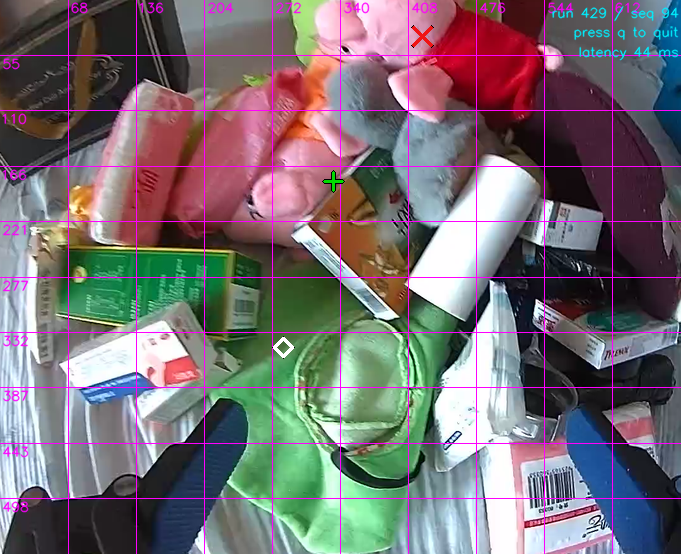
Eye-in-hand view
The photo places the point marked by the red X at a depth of 9 inches.
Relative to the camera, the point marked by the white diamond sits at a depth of 10 inches.
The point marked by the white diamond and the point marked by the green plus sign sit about 5 inches from each other.
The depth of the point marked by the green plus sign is 10 inches.
